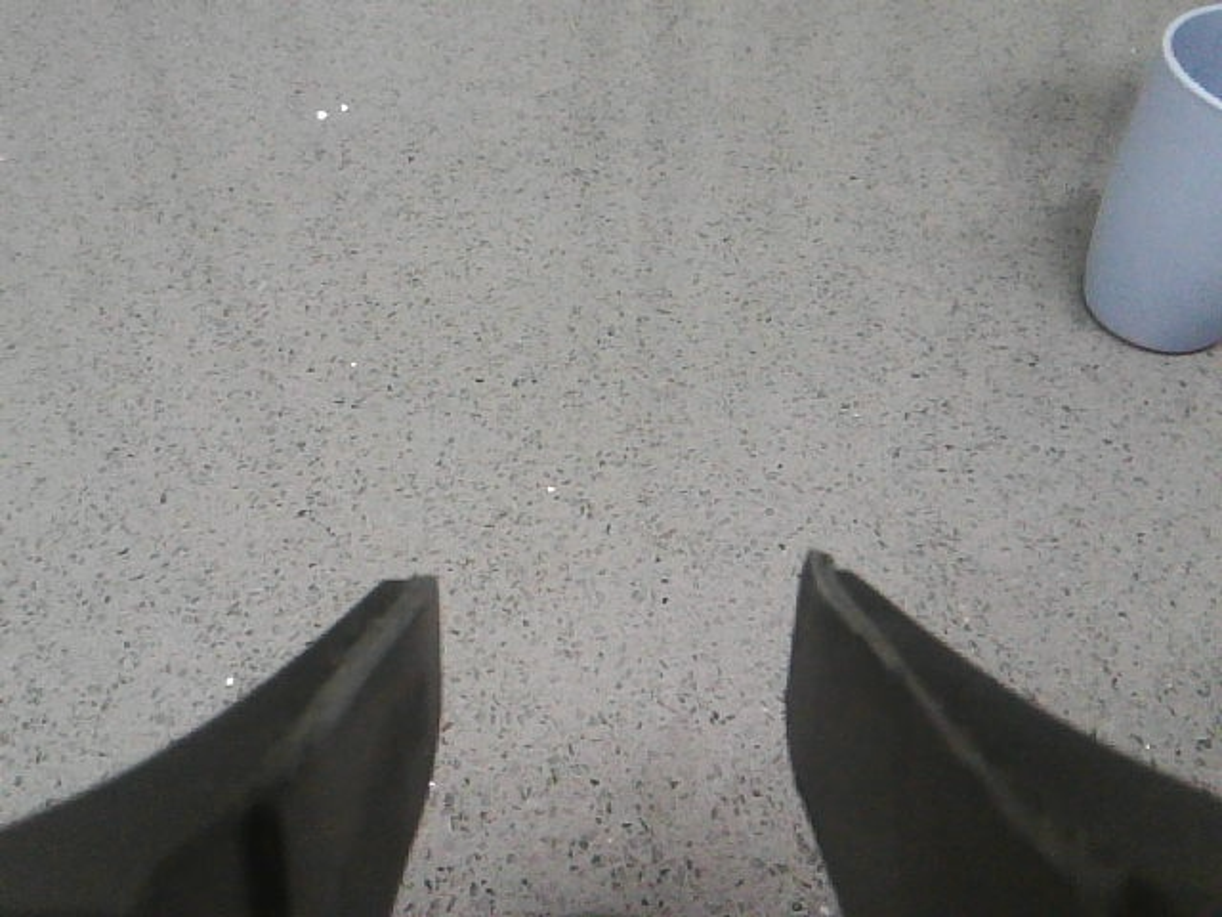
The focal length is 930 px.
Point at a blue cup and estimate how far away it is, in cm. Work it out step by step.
Location: (1161, 199)
Edges: (1153, 62), (1153, 350)
Apparent size = 350 - 62 = 288 px
True size ≈ 10.6 cm
Distance from the camera = focal length * true size / apparent size = 930 * 10.6 / 288 = 34.2 cm
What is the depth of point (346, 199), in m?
0.422
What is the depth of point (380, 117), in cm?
46.1
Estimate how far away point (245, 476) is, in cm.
32.9
